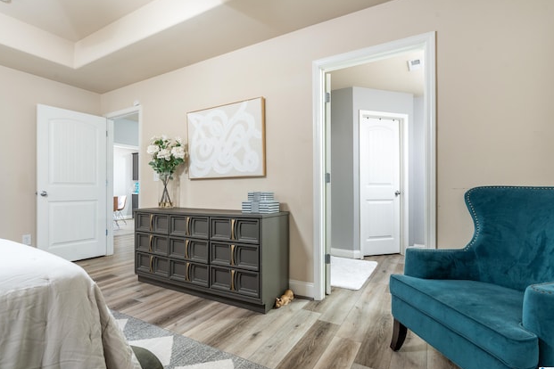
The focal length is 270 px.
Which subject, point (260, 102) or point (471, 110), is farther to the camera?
point (260, 102)

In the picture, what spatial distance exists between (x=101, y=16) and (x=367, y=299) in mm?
3746

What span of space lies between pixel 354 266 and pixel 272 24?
9.31 ft

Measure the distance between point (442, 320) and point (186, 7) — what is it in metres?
2.84

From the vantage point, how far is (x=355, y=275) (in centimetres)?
308

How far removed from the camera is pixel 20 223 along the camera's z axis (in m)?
3.38

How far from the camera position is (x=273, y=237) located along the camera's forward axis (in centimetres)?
232

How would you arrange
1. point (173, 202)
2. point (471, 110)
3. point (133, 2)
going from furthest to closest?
1. point (173, 202)
2. point (133, 2)
3. point (471, 110)

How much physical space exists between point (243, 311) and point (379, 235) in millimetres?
2637

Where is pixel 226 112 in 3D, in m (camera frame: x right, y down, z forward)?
(-0.53, -0.75, 2.88)

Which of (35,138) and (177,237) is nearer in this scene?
(177,237)

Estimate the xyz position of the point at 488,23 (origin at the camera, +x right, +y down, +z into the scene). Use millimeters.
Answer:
(1392, -1061, 1816)

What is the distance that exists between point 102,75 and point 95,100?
87 cm

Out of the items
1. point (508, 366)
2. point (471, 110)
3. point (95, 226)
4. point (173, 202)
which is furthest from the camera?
point (95, 226)

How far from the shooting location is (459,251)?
5.32ft

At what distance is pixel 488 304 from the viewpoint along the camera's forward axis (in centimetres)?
120

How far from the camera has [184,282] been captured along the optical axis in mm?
2546

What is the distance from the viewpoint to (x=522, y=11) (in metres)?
1.73

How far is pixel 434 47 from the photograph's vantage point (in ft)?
6.45

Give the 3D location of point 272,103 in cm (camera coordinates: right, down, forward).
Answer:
(-4, -78, 264)

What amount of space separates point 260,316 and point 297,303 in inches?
15.4

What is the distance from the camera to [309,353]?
162 cm

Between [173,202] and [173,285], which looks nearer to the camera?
[173,285]
